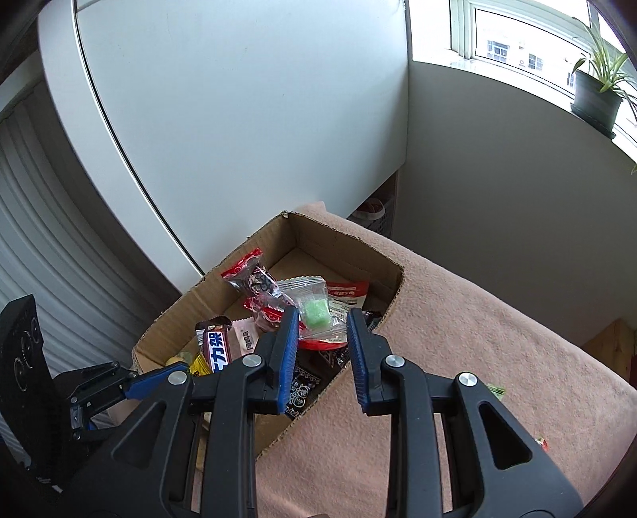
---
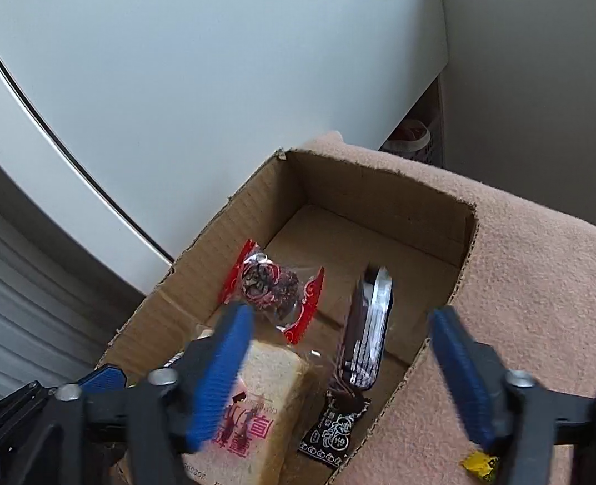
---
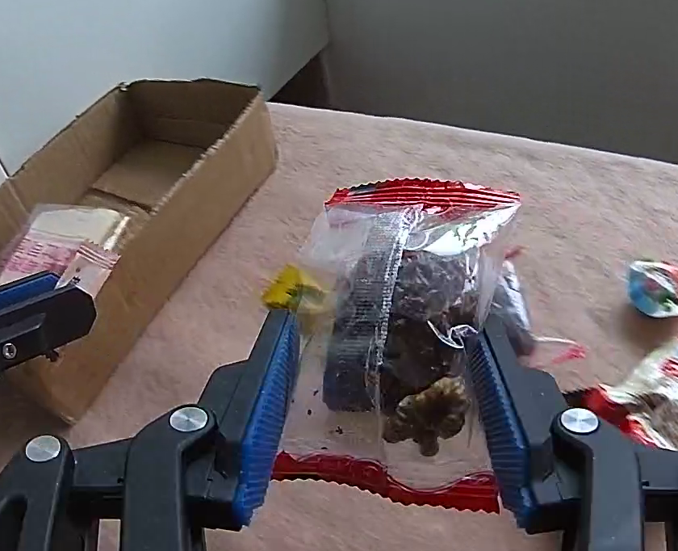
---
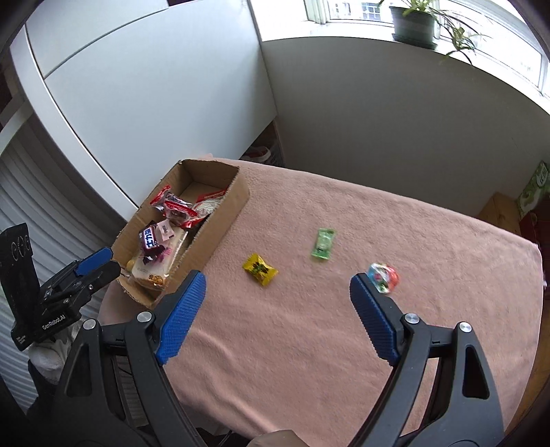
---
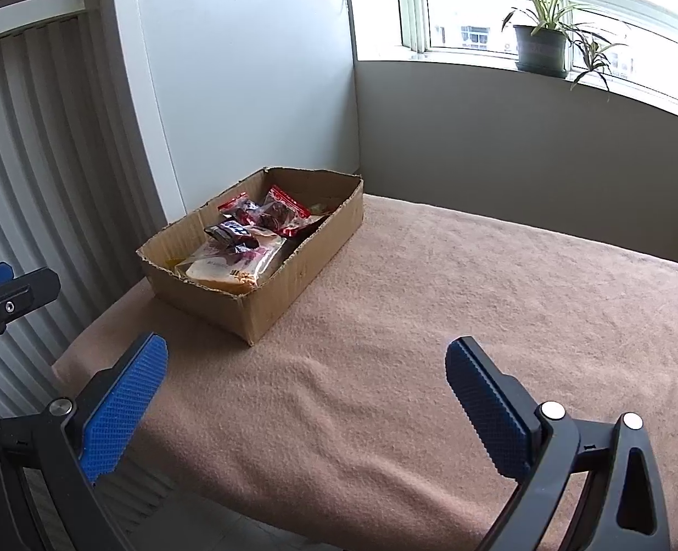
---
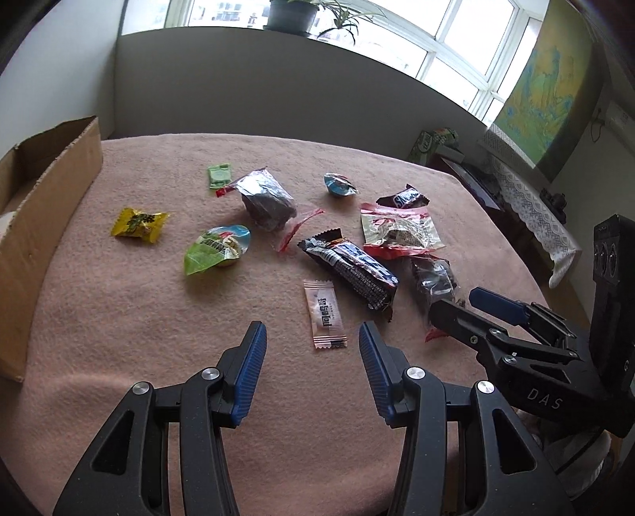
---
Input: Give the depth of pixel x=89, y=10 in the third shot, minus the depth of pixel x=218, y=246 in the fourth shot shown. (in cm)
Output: 6.6 cm
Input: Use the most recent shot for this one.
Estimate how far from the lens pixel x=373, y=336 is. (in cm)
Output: 9.9 cm
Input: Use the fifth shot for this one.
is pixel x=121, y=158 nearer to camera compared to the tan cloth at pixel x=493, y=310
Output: No
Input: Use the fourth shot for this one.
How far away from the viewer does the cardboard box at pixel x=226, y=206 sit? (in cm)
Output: 31.1 cm
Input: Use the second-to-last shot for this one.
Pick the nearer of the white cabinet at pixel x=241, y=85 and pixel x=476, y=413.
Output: Pixel x=476, y=413
